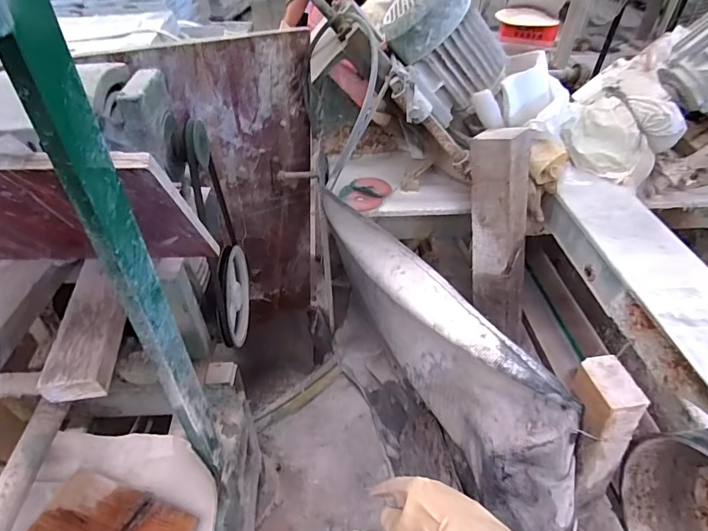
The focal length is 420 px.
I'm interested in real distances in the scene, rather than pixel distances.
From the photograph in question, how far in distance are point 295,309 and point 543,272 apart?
0.841m

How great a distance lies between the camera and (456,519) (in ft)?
1.247

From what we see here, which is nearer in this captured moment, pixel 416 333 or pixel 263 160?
pixel 416 333

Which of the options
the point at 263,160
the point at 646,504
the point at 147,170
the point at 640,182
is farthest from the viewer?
the point at 263,160

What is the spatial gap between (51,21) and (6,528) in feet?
1.867

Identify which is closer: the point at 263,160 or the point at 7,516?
the point at 7,516

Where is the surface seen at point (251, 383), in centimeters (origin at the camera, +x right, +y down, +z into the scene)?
(-31.4, 36.3, 129.9)

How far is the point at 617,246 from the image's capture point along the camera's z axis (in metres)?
0.708

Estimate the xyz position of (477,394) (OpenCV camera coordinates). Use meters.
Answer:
(0.234, 0.245, 0.808)

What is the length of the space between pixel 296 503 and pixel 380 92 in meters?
0.999

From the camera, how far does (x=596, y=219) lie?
2.482ft

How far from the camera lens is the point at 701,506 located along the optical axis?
23.97 inches

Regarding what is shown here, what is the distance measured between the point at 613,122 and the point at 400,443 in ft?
3.063

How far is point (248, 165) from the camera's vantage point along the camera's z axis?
40.66 inches

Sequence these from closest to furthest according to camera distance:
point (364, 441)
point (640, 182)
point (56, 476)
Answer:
point (56, 476) < point (640, 182) < point (364, 441)

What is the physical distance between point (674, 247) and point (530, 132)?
11.98 inches

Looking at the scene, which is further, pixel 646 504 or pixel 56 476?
pixel 56 476

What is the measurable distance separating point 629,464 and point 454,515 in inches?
16.33

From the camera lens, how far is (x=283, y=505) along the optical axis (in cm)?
108.5

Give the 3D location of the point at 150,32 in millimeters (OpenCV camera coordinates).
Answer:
(-622, -712, 1291)

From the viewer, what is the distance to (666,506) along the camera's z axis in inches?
26.14

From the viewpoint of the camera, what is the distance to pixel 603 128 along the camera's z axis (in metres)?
0.851

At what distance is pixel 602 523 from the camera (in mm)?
1081
